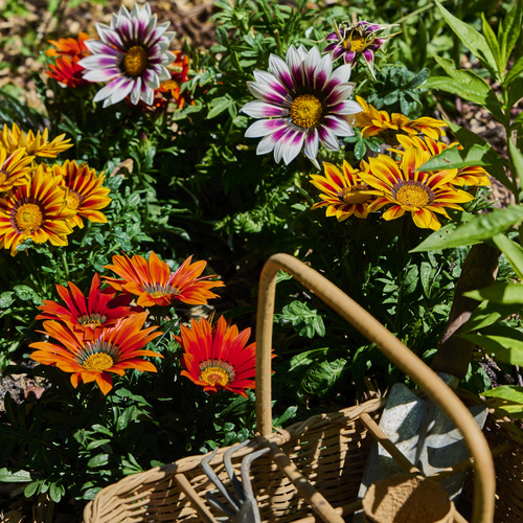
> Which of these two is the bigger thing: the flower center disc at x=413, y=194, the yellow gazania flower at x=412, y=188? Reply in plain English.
It's the yellow gazania flower.
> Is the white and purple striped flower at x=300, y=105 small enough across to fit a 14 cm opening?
Yep.
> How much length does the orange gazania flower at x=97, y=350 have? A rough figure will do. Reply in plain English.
around 8 cm
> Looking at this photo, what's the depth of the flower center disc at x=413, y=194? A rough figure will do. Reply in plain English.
Looks like 66 cm.
